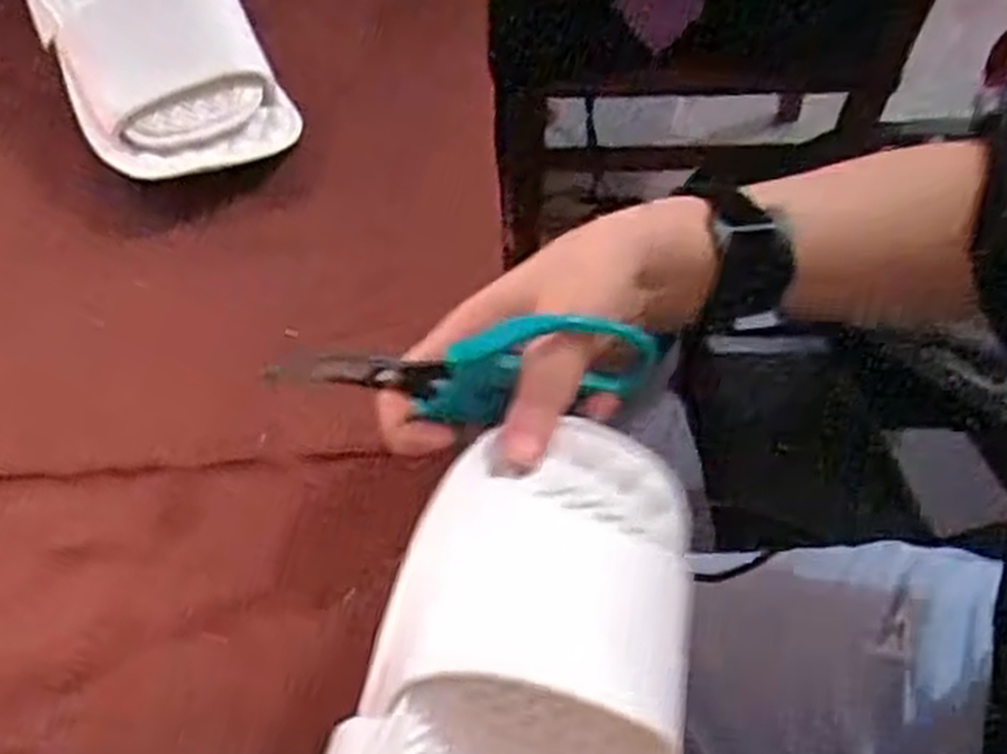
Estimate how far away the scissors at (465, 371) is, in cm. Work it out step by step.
Edge pixels: (268, 375), (664, 344)
True size across the view ≈ 14.9 cm
Size in pixels = √((664 − 268)² + (375 − 344)²) = 397 px
Focal length ≈ 1010 px
Distance from the camera = focal length × true size ÷ size in pixels = 1010 × 14.9 ÷ 397 = 37.9 cm
